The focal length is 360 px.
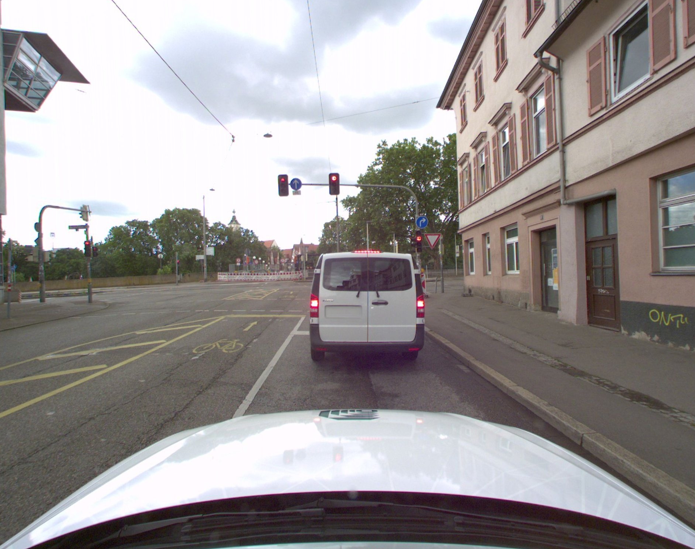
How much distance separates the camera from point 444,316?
1103 cm

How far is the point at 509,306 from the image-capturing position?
12.9m

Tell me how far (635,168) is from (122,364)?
10289 millimetres

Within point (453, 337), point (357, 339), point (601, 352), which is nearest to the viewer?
point (357, 339)

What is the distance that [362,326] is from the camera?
553cm

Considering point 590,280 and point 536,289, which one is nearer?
point 590,280

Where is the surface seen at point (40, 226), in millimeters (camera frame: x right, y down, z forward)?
(-18054, -2787, 20869)

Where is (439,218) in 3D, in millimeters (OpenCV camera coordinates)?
(11196, -6794, 44001)

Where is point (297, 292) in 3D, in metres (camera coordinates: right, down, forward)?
(-3.20, 1.10, 22.51)

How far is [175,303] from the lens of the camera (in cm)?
1684

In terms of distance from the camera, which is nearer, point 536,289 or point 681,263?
point 681,263

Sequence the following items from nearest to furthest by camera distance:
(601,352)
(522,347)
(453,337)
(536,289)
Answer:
(601,352)
(522,347)
(453,337)
(536,289)

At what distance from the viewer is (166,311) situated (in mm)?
13833

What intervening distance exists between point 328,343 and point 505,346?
3.65 meters

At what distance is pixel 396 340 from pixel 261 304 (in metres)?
10.8

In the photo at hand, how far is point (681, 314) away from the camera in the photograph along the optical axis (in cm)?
632

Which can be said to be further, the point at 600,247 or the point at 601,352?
the point at 600,247

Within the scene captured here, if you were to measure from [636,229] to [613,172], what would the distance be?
1.40 m

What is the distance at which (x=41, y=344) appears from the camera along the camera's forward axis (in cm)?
809

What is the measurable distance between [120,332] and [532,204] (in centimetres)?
1237

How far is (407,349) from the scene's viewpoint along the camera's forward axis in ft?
18.3

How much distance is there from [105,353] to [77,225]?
14.8 meters

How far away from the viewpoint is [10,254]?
522 inches
